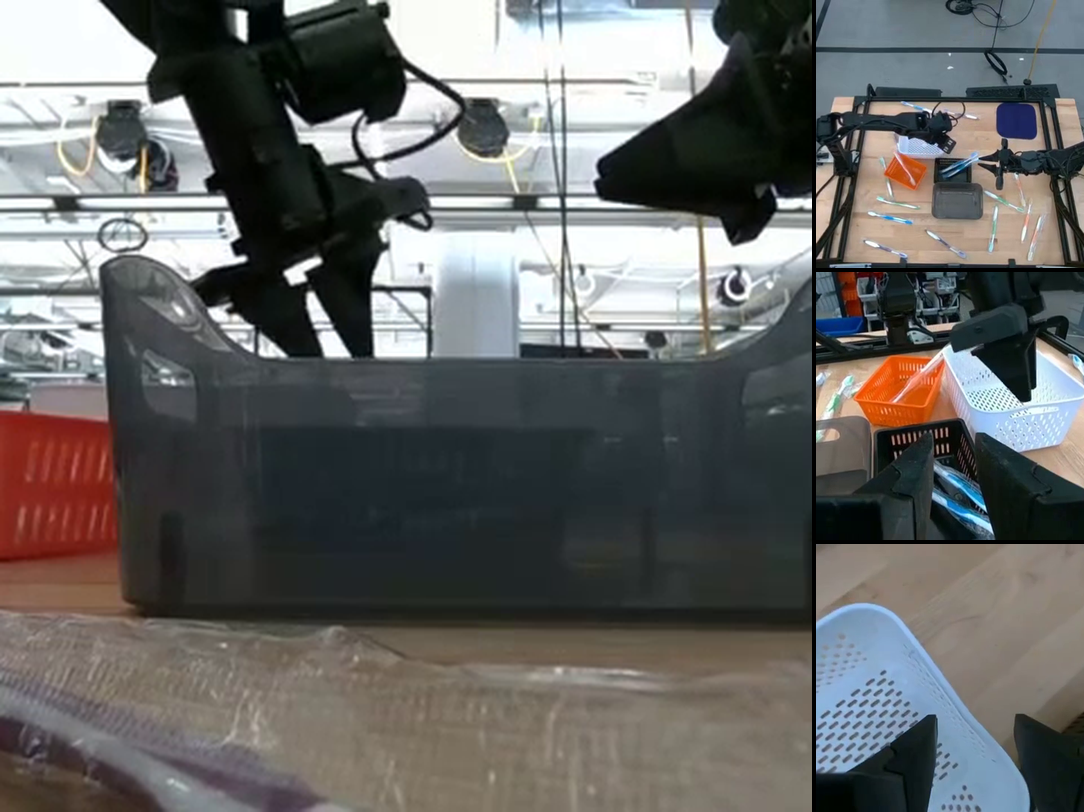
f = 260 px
Measure how far the black basket at pixel (947, 431) is from the gripper's fingertips. I need it in inches. -> 8.8 inches.
